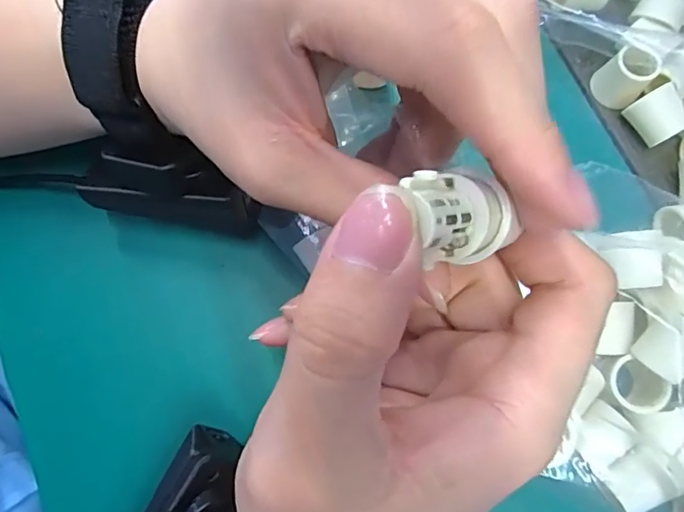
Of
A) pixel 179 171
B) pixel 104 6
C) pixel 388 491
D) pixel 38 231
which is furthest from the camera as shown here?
pixel 38 231

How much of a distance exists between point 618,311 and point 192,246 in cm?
18.9

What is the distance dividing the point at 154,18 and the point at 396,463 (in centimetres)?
14.2

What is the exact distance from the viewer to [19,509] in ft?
0.836

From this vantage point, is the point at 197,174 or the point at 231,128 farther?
the point at 197,174

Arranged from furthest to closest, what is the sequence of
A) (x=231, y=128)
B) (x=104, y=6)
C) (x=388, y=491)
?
1. (x=104, y=6)
2. (x=231, y=128)
3. (x=388, y=491)

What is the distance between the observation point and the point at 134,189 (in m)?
0.197

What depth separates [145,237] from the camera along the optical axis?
0.234 m

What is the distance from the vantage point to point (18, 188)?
0.240 meters

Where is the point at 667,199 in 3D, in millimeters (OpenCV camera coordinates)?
(151, -26, 231)

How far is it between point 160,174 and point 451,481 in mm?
147

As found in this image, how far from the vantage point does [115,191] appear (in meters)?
0.200

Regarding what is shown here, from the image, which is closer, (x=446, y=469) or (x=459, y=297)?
(x=446, y=469)

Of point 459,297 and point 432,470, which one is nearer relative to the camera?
point 432,470

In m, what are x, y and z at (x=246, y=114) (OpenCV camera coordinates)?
(-0.025, -0.037, 0.129)

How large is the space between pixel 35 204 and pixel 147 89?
0.125 m

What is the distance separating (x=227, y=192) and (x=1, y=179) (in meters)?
0.129

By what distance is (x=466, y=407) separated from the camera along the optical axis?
11.6 centimetres

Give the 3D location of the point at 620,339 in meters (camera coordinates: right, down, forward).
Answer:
(0.115, 0.035, 0.207)

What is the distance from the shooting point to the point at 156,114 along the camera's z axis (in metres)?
0.171

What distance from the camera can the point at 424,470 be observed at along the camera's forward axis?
110mm

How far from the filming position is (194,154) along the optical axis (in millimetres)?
185

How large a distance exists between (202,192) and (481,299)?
112 mm
